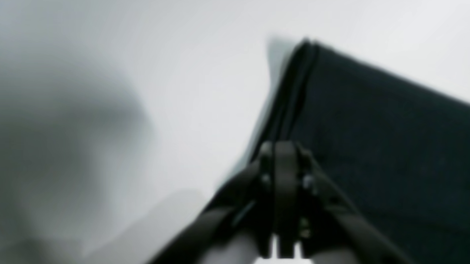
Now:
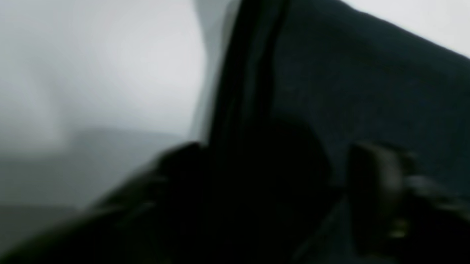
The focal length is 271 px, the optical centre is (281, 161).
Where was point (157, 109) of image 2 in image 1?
[233, 116]
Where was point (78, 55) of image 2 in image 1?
[196, 88]
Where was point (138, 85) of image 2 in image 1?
[224, 104]
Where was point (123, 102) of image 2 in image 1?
[216, 112]
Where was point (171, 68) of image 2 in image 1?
[242, 95]
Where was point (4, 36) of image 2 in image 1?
[163, 78]
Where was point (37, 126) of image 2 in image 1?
[174, 122]
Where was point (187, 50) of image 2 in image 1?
[251, 86]
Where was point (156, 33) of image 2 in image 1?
[235, 77]
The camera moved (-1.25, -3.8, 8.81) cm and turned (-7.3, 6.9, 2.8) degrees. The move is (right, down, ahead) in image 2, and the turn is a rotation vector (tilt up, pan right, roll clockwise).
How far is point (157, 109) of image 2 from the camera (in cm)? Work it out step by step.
Match in image 1: (233, 116)
Lens distortion: small
Corrected for the turn = (233, 116) rotated by (7.3, -6.9, -2.8) degrees = (193, 81)
Parallax in x = 193 - 157 = 36 px
Pixels from centre = 193 - 281 = -88 px
Depth = (focal length * move right - pixels from centre * move ahead) / parallax = (271 * (-1.25) - (-88) * 8.81) / 36 = (-338.75 - (-775.28)) / 36 = 436.53 / 36 = 12.1 cm
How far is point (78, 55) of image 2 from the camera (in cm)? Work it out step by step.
Match in image 1: (196, 88)
Lens distortion: small
Corrected for the turn = (196, 88) rotated by (7.3, -6.9, -2.8) degrees = (149, 50)
Parallax in x = 149 - 78 = 71 px
Pixels from centre = 149 - 281 = -132 px
Depth = (focal length * move right - pixels from centre * move ahead) / parallax = (271 * (-1.25) - (-132) * 8.81) / 71 = (-338.75 - (-1162.92)) / 71 = 824.17 / 71 = 11.6 cm
